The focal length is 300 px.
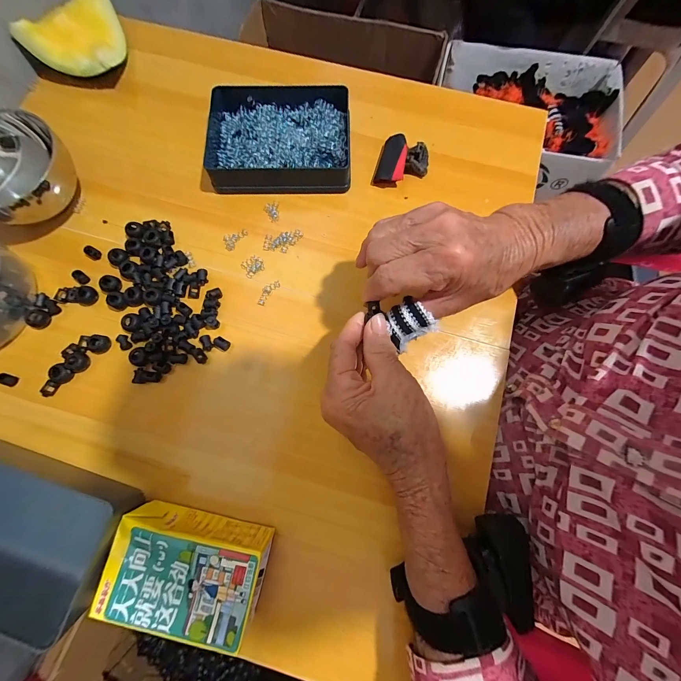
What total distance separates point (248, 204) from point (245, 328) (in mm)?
138

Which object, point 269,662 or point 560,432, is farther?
point 269,662

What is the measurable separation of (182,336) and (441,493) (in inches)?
9.89

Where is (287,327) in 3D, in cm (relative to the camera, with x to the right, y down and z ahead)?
(-5.1, -1.3, 28.7)

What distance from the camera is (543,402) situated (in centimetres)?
23.8

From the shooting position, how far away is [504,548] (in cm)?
20.9

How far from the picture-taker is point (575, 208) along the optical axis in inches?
8.91

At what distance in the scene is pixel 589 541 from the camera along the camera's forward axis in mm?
181

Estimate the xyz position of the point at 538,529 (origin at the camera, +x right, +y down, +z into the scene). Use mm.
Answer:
(149, 142, 224)

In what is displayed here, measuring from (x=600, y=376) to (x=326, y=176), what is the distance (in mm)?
287

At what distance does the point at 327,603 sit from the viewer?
0.232m

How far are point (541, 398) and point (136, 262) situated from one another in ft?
1.287

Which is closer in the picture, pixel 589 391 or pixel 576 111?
pixel 589 391

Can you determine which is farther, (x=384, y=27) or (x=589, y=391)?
(x=384, y=27)

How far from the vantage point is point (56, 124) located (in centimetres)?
33.6

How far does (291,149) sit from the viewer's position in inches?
12.52

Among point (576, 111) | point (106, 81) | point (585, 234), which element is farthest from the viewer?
point (576, 111)

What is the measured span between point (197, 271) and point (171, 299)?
0.119 feet

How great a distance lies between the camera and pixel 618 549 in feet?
0.559

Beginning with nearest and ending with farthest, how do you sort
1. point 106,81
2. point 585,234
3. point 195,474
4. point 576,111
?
point 585,234 → point 195,474 → point 106,81 → point 576,111

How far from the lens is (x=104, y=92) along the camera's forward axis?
1.155 feet

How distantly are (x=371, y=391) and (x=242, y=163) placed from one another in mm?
284

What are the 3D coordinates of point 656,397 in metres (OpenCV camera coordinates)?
(0.193, 0.035, 0.182)
